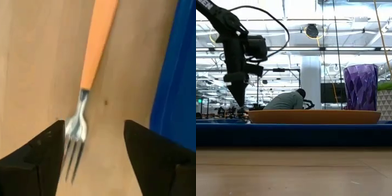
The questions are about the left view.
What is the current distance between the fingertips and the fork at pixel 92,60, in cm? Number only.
7.6

